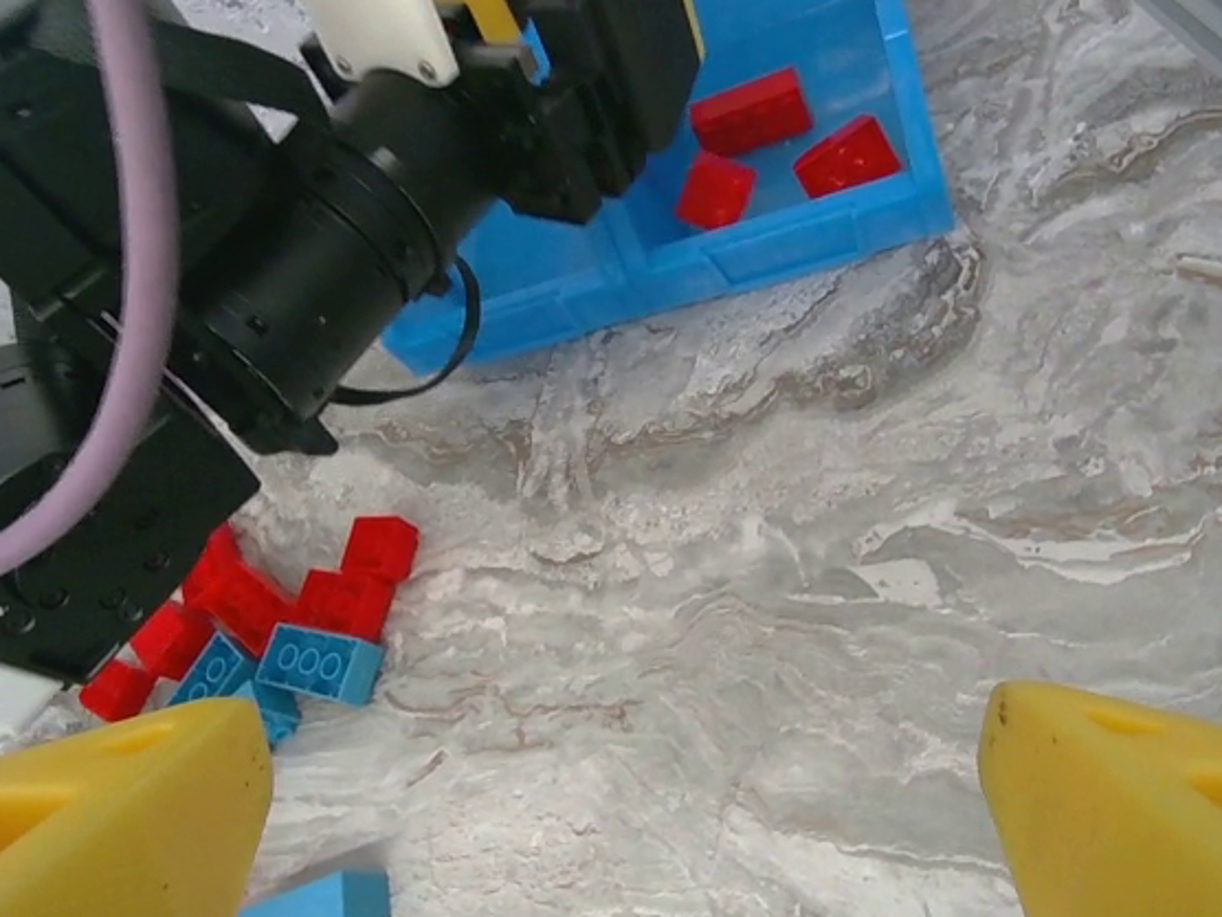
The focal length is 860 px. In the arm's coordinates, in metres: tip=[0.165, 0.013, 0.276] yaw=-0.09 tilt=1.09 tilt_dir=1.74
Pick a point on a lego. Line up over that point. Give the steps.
Lego: at (715, 196)
Spot straight below the gripper: (971, 890)
Offset right in the image: about -0.051 m
Offset up in the image: about 0.328 m
Image right, in the arm's axes = (cos(yaw), sin(yaw)) = (cos(-0.09), sin(-0.09)) = (0.996, -0.090)
Image up, in the arm's axes = (-sin(yaw), cos(yaw)) = (0.090, 0.996)
Move = offset right * image right + offset up * image up = -0.051 * (0.996, -0.090) + 0.328 * (0.090, 0.996) = (-0.021, 0.331) m
Target = tip + move = (0.165, 0.013) + (-0.021, 0.331) = (0.144, 0.344) m
Length of the move = sqrt((-0.021)^2 + 0.331^2) = 0.332 m
Lined up to begin with (within 0.02 m)? 0.332 >= 0.02, so no
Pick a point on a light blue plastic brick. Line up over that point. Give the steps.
Light blue plastic brick: at (315, 663)
Spot straight below the gripper: (971, 890)
Offset right in the image: about -0.294 m
Offset up in the image: about 0.115 m
Image right, in the arm's axes = (cos(yaw), sin(yaw)) = (cos(-0.09), sin(-0.09)) = (0.996, -0.090)
Image up, in the arm's axes = (-sin(yaw), cos(yaw)) = (0.090, 0.996)
Move = offset right * image right + offset up * image up = -0.294 * (0.996, -0.090) + 0.115 * (0.090, 0.996) = (-0.282, 0.141) m
Target = tip + move = (0.165, 0.013) + (-0.282, 0.141) = (-0.117, 0.154) m
Length of the move = sqrt((-0.282)^2 + 0.141^2) = 0.315 m
Lined up to begin with (within 0.02 m)? 0.315 >= 0.02, so no
